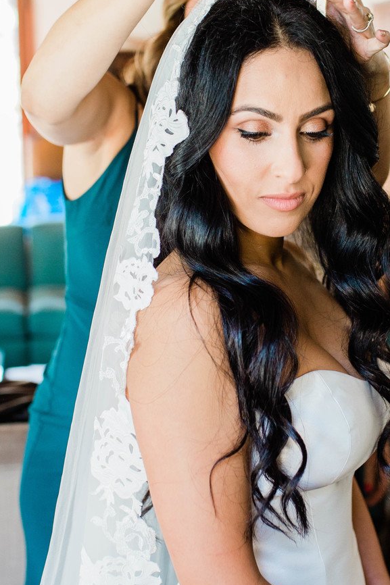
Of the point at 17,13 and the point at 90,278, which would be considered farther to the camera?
the point at 17,13

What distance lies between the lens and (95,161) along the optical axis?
4.85ft

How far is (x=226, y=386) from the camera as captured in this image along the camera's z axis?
101cm

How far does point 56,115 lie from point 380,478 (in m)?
1.50

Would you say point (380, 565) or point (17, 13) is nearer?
point (380, 565)

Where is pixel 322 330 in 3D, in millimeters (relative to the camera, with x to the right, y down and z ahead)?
(173, 51, 1240)

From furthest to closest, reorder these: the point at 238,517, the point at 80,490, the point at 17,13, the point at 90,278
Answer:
the point at 17,13 > the point at 90,278 > the point at 80,490 > the point at 238,517

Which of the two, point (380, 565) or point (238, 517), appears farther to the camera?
point (380, 565)

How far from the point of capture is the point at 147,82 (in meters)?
1.55

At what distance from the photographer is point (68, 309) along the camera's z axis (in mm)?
1549

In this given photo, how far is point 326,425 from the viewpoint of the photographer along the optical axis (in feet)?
3.63

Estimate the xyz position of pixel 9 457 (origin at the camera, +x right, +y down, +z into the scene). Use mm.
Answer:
(-382, 338, 1920)

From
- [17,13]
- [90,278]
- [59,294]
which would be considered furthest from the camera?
[17,13]

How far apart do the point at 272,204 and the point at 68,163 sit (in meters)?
0.54

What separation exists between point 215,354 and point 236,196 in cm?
20

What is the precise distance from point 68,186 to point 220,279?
1.80 feet

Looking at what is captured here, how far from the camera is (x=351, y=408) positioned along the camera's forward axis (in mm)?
1124

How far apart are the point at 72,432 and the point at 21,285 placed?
402 centimetres

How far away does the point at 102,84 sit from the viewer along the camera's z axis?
139 cm

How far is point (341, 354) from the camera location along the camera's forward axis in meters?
1.24

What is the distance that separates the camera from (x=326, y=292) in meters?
1.33

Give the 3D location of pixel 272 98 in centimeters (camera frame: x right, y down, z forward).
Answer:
(9, -22, 103)

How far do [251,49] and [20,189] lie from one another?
8.57 metres
